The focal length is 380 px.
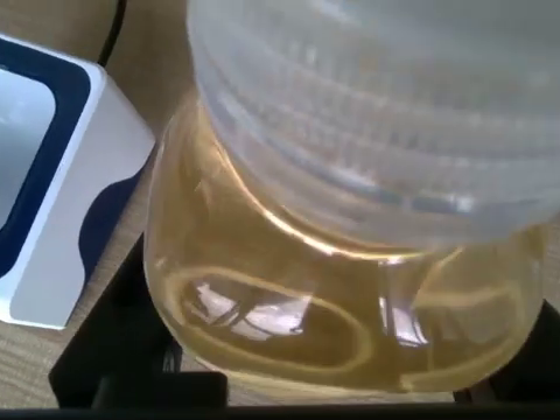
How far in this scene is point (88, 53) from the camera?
8.56 inches

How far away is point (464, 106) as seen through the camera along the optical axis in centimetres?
21.1

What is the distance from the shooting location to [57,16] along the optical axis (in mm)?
223

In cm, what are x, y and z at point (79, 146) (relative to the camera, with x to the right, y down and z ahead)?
(-7.6, -2.4, 14.1)

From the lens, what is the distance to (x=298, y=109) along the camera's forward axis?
0.676 ft

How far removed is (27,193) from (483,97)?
0.741 ft

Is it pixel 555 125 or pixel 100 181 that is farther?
pixel 555 125

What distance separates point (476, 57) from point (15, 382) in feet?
0.94

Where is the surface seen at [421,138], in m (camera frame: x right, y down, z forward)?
(0.076, -0.039, 0.207)

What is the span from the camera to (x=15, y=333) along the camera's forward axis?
172 mm

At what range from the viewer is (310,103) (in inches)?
8.17

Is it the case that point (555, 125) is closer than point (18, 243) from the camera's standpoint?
No

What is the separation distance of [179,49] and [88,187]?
11.2 cm

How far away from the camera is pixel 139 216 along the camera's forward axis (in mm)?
191

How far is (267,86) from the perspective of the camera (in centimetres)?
20.8

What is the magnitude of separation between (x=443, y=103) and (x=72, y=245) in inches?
7.87

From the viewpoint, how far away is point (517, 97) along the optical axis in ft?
0.70

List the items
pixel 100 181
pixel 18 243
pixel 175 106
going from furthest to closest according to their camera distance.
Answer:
pixel 175 106
pixel 100 181
pixel 18 243

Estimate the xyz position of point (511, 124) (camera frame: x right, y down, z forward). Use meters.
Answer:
(0.126, -0.047, 0.211)

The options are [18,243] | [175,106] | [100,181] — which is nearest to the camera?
[18,243]

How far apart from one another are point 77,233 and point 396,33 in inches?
7.73

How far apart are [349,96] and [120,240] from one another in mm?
143

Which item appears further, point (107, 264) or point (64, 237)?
point (107, 264)
